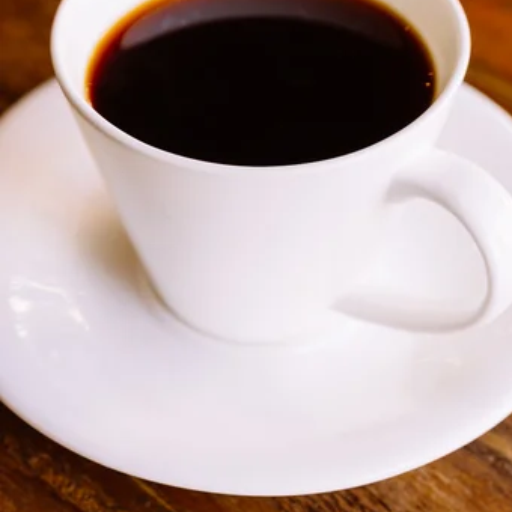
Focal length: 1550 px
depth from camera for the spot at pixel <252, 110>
It's roughly 337 mm from the lens.

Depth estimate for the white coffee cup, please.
Depth: 305 mm.

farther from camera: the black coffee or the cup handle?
My answer is the black coffee.

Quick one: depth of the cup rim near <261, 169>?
Its depth is about 294 mm.

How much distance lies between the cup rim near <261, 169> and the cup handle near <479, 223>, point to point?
Roughly 44 mm in a straight line.

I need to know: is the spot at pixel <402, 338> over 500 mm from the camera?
Nope

